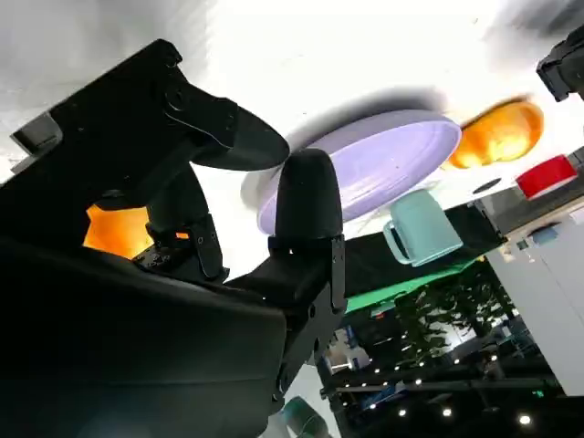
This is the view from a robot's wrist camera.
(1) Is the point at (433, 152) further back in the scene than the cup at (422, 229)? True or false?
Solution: false
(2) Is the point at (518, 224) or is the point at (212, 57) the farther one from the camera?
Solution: the point at (518, 224)
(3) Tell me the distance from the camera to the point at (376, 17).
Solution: about 18.2cm
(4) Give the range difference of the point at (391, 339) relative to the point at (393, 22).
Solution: about 373.1cm
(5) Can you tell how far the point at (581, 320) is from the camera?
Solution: about 210.8cm
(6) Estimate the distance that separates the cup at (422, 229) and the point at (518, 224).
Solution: about 190.9cm
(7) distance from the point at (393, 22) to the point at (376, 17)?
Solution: about 1.4cm
